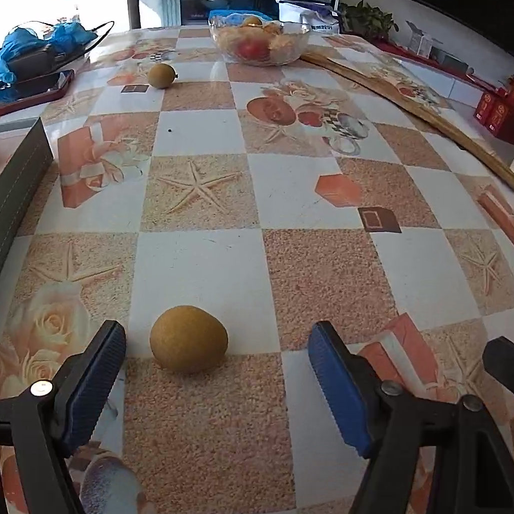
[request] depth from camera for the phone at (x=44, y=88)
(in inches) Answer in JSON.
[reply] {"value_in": 11.3}
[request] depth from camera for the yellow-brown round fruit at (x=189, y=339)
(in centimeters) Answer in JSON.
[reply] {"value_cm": 10.2}
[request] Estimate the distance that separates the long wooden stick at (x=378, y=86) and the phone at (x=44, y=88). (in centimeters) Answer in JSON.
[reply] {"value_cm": 39.0}
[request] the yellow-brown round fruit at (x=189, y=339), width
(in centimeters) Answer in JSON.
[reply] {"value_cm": 2.8}
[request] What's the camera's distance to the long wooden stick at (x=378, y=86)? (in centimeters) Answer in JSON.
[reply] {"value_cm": 28.6}
